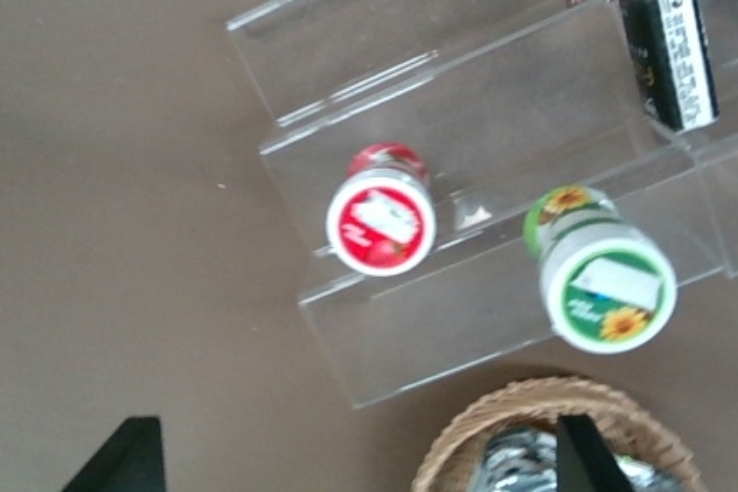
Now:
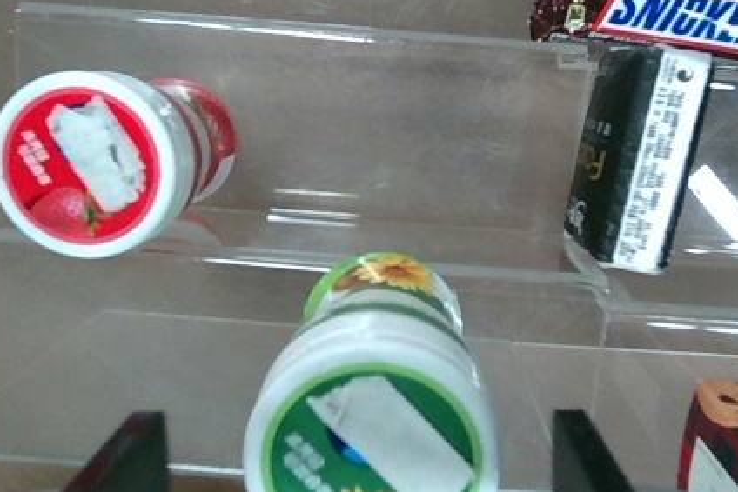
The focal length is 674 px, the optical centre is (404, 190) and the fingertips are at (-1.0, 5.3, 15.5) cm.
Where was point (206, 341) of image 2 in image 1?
[476, 283]
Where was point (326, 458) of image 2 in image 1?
[591, 303]
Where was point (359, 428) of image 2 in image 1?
[599, 284]
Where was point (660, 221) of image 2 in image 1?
[702, 91]
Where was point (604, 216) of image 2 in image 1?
[667, 105]
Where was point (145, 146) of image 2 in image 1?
[407, 202]
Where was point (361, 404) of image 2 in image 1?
[596, 273]
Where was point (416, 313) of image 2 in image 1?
[596, 220]
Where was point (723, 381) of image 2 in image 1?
out of view
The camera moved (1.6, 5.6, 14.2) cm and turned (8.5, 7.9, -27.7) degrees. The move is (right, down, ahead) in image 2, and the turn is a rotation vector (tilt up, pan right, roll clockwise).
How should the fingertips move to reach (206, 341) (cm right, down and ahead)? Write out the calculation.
Same point in image 1: (476, 283)
Lens distortion: small
With the camera's turn undone = (476, 283) rotated by (-8.5, -7.9, 27.7) degrees = (310, 385)
Parallax in x = 310 - 206 = 104 px
Pixels from centre = 310 - 404 = -94 px
Depth = (focal length * move right - pixels from centre * move ahead) / parallax = (674 * 1.6 - (-94) * 14.2) / 104 = (1078.4 - (-1334.8)) / 104 = 2413.2 / 104 = 23.2 cm
Right of the camera = (x - centre x) * depth / focal length = (206 - 404) * 23.2 / 674 = -6.8 cm
Down from the camera = (y - centre y) * depth / focal length = (341 - 190) * 23.2 / 674 = 5.2 cm
Offset = (right, down, depth) - fingertips = (-6.8, 5.2, 23.2) - (-1.0, 5.3, 15.5) = (-5.8, -0.1, 7.7) cm
If I closed now, would that point be between the fingertips? no
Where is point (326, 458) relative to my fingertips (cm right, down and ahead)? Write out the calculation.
Same point in image 1: (591, 303)
Lens distortion: small
With the camera's turn undone = (591, 303) rotated by (-8.5, -7.9, 27.7) degrees = (405, 457)
Parallax in x = 405 - 326 = 79 px
Pixels from centre = 405 - 404 = 1 px
Depth = (focal length * move right - pixels from centre * move ahead) / parallax = (674 * 1.6 - 1 * 14.2) / 79 = (1078.4 - 14.2) / 79 = 1064.2 / 79 = 13.5 cm
Right of the camera = (x - centre x) * depth / focal length = (326 - 404) * 13.5 / 674 = -1.6 cm
Down from the camera = (y - centre y) * depth / focal length = (458 - 190) * 13.5 / 674 = 5.4 cm
Offset = (right, down, depth) - fingertips = (-1.6, 5.4, 13.5) - (-1.0, 5.3, 15.5) = (-0.6, 0.1, -2.0) cm
If I closed now, would that point be between the fingertips? yes
